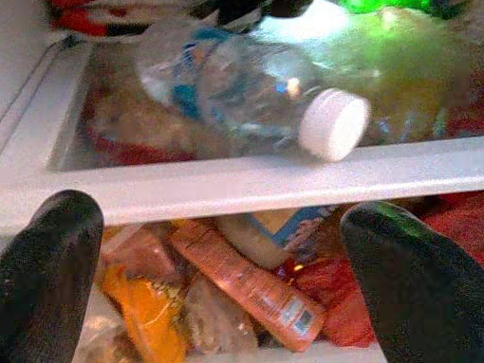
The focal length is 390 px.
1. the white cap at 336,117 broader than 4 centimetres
No.
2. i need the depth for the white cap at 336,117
6.5 inches.
